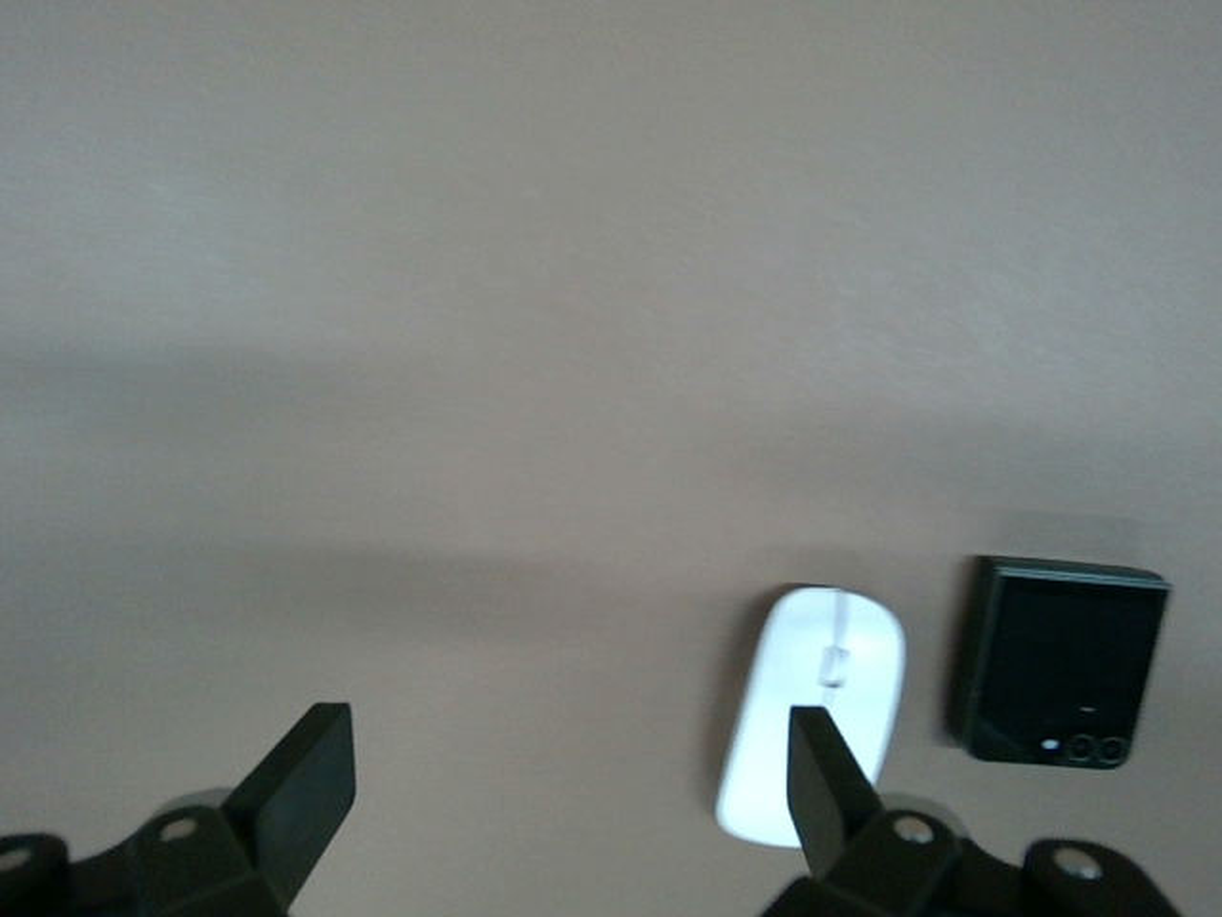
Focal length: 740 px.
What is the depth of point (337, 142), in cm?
26.4
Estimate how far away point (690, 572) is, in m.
0.29
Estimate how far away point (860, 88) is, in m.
0.27
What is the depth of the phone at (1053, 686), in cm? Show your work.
Physical span ≈ 8.1 cm
Edge pixels: (1045, 764), (1068, 563)
Span in the image = √((1068 - 1045)² + (764 - 563)²) = 202 px
Distance = focal length × physical span / span in the image = 740 × 8.1 / 202 = 29.7 cm
